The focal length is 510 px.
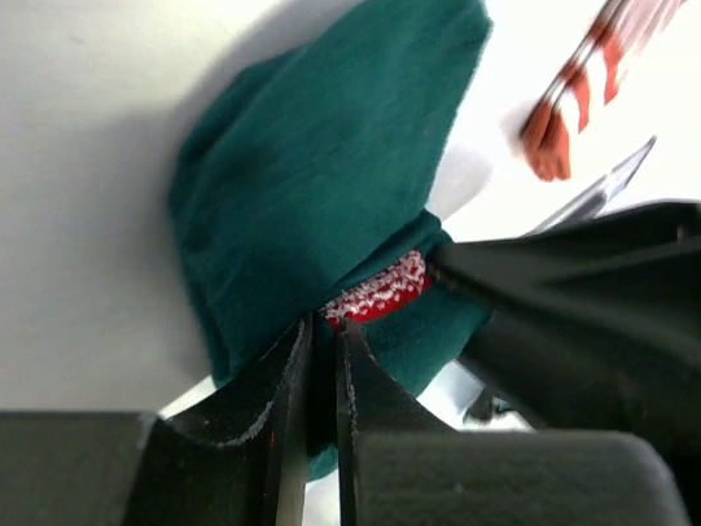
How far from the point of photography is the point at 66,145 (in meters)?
0.070

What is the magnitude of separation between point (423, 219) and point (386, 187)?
30 mm

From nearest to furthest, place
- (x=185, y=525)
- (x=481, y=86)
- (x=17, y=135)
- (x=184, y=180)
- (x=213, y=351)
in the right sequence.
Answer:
(x=185, y=525) < (x=17, y=135) < (x=184, y=180) < (x=213, y=351) < (x=481, y=86)

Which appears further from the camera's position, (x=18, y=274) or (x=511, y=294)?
(x=511, y=294)

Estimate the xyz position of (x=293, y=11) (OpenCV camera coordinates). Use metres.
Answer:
(-0.010, -0.043, 0.086)

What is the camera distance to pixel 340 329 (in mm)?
131

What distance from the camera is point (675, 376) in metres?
0.104

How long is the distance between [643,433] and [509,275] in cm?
5.5

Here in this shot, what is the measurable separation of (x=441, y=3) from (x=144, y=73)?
6.8cm

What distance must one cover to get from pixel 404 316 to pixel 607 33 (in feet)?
0.492

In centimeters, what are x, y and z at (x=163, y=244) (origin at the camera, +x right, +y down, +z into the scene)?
(-3.6, -0.4, 9.6)

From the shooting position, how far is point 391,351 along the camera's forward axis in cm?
14.7

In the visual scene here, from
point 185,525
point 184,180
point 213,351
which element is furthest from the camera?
point 213,351

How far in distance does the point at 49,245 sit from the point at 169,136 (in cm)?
2.5

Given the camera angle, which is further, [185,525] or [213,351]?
[213,351]

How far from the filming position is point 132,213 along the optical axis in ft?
0.282

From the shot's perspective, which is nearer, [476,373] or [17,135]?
[17,135]

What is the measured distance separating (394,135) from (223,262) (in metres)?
0.052

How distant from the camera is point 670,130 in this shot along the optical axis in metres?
0.621

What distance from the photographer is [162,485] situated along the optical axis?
3.3 centimetres

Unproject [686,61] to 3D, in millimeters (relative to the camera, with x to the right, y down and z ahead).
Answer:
(299, -180, 452)

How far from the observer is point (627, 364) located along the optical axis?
4.55 inches

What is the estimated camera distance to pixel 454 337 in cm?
15.8
